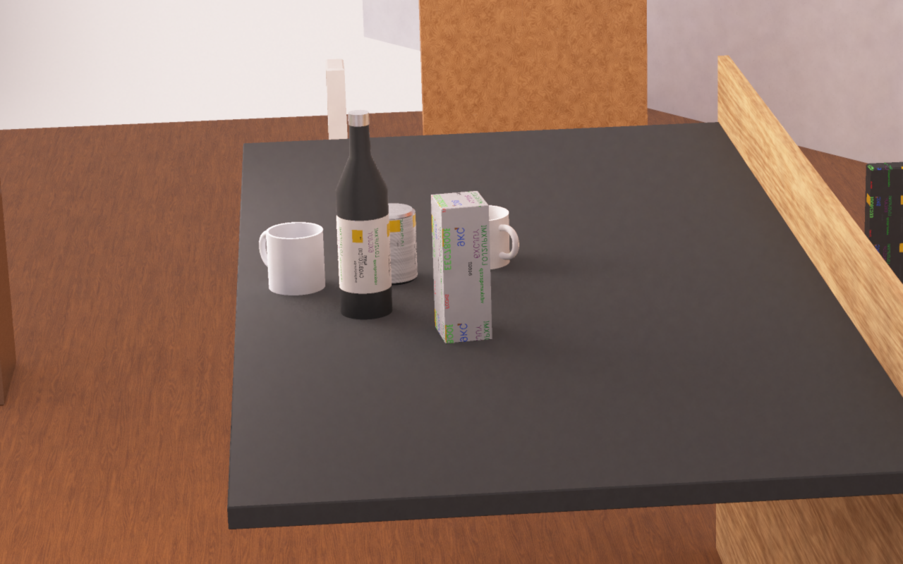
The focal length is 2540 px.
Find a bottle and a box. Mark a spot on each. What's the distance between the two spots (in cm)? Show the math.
Bottle: pixel (362, 229), depth ≈ 364.8 cm
Box: pixel (461, 266), depth ≈ 355.1 cm
Difference across the image ≈ 15.2 cm
Depth difference = 364.8 − 355.1 = 9.7 cm
Distance = √(difference across the image² + depth difference²) = √(15.2² + 9.7²) = 18.0 cm
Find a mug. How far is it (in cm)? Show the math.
Location: (294, 258)
Opposite edges: (262, 260), (323, 257)
Size in the image = √((323 − 262)² + (260 − 257)²) = 61 px
Real size ≈ 9.3 cm
Distance = focal length × real size / size in the image = 2540 × 9.3 / 61 = 387.2 cm
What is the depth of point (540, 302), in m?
3.74
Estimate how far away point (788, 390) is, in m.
3.36
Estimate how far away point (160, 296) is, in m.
6.58
